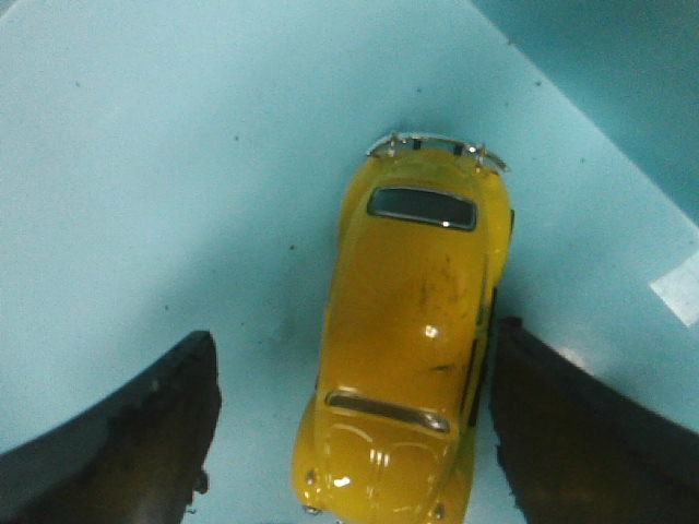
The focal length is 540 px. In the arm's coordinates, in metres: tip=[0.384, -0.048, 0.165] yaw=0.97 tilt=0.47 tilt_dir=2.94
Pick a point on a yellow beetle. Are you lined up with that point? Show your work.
Yellow beetle: pixel (384, 452)
Going straight down, the gripper lands at: (352, 388)
Offset right in the picture ≈ 0.008 m
Offset up in the picture ≈ -0.013 m
Picture right, in the arm's axes = (cos(yaw), sin(yaw)) = (cos(0.97), sin(0.97)) = (0.565, 0.825)
Picture up, in the arm's axes = (-sin(yaw), cos(yaw)) = (-0.825, 0.565)
Move = offset right × picture right + offset up × picture up = 0.008 × (0.565, 0.825) + (-0.013) × (-0.825, 0.565) = (0.015, -0.001) m
Target = tip + move = (0.384, -0.048) + (0.015, -0.001) = (0.399, -0.049) m
Length of the move = √(0.015² + (-0.001)²) = 0.015 m
Lined up (within 0.02 m)? 0.015 < 0.02, so yes
